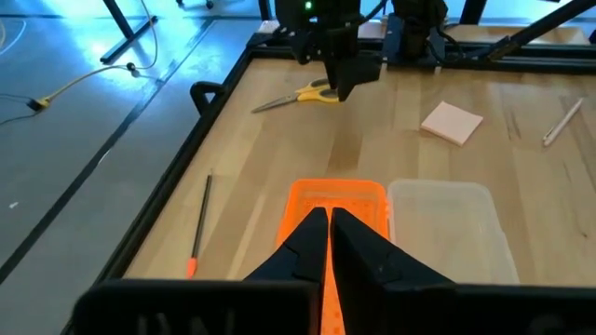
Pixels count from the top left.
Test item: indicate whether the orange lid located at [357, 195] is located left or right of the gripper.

Right

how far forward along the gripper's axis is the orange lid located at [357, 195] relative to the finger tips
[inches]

Approximately 12.1 inches

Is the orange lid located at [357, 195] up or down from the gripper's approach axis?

Down

